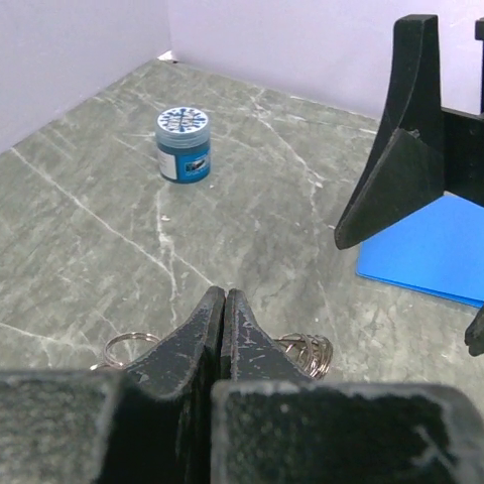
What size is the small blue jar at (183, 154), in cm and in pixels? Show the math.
Physical span ≈ 8.9 cm
Opposite edges: (183, 107), (183, 183)
Apparent span = 183 - 107 = 76 px
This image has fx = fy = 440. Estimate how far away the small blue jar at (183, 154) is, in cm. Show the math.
Distance from the camera = focal length × physical span / apparent span = 440 × 8.9 / 76 = 51.5 cm
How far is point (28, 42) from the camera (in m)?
0.55
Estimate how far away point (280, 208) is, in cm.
51.4
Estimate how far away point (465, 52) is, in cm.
60.1
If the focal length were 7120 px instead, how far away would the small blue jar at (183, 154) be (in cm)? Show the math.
Distance from the camera = focal length × physical span / apparent span = 7120 × 8.9 / 76 = 833.8 cm
